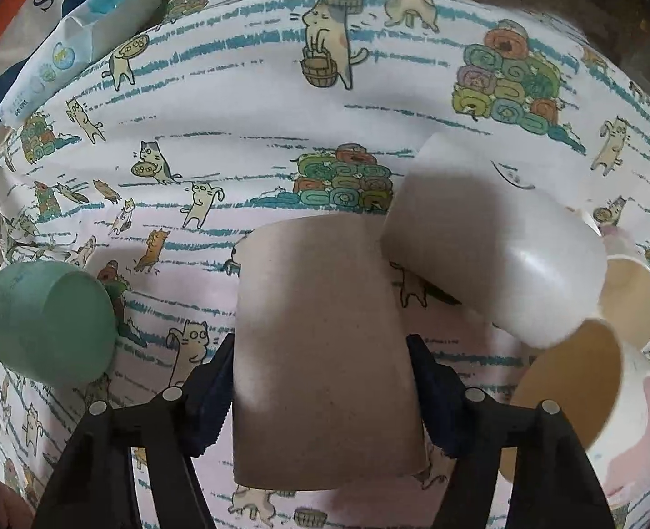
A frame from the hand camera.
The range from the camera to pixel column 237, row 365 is 9.4cm.
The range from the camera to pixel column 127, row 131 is 15.1cm.
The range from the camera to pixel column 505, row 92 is 10.5cm.
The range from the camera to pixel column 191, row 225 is 20.7cm.
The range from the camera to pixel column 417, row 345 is 10.1cm.
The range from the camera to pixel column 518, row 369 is 12.8cm.
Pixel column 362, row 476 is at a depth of 6.2cm.
